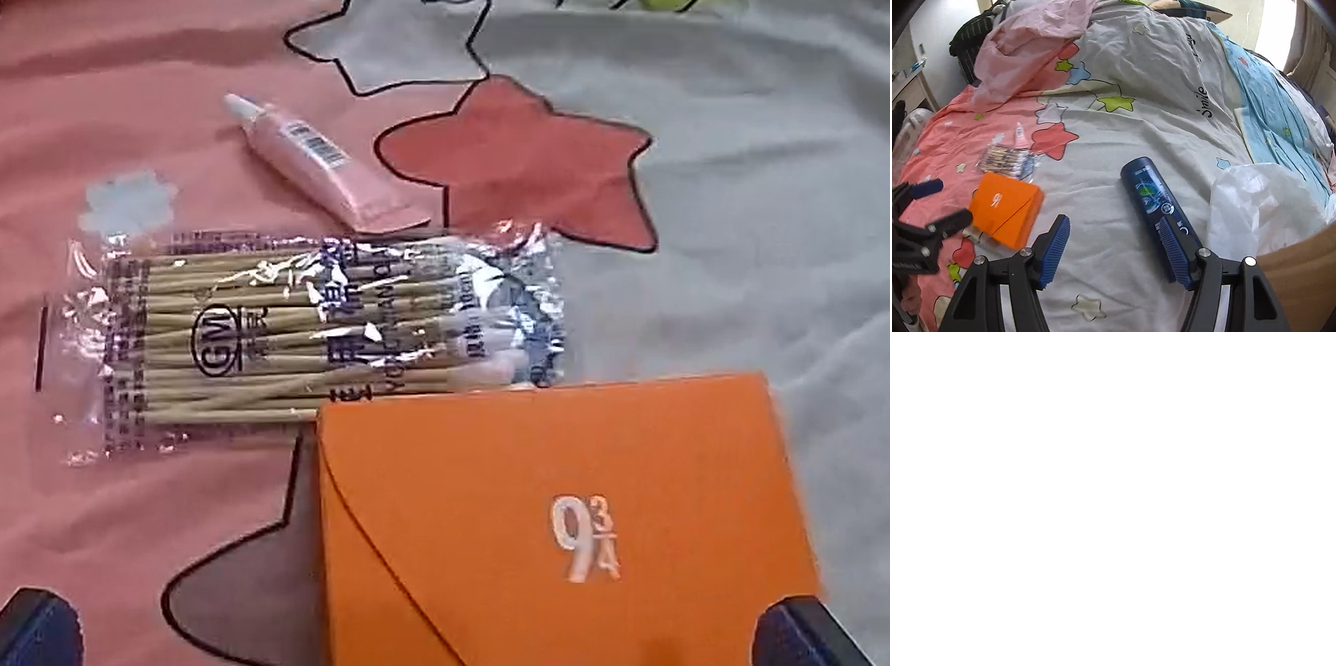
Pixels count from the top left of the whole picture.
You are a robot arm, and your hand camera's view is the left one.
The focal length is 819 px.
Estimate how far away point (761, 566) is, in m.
0.148
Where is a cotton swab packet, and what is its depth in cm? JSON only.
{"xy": [302, 335], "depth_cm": 18.8}
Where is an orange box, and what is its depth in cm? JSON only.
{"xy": [555, 574], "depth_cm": 14.6}
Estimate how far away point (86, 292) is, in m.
0.199
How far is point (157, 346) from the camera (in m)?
0.191
